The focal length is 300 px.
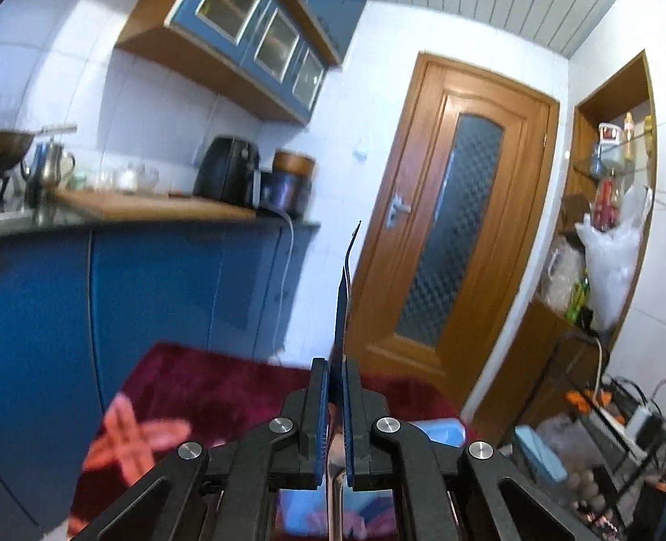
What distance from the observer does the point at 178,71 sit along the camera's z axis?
2.834 ft

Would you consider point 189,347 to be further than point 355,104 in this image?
No

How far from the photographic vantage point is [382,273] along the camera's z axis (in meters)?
1.53

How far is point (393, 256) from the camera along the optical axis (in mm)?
1506

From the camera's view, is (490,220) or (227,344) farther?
(490,220)

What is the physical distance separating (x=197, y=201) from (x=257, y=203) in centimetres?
29.7

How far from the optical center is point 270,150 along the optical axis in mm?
1612

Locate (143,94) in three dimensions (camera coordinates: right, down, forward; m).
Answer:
(-0.705, -0.672, 0.789)

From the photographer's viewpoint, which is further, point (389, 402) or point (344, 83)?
point (344, 83)

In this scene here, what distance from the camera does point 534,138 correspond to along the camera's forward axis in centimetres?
119.8

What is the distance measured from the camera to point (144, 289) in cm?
59.5

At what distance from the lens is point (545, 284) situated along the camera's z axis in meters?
1.10

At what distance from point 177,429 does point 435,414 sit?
43.4 centimetres

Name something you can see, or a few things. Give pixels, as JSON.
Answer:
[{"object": "thin metal utensil", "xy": [344, 298]}]

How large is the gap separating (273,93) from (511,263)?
1.40 metres

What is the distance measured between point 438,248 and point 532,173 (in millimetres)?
677

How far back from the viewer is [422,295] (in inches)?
58.82

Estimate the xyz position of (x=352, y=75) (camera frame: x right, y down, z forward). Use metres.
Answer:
(0.108, -1.123, 1.425)
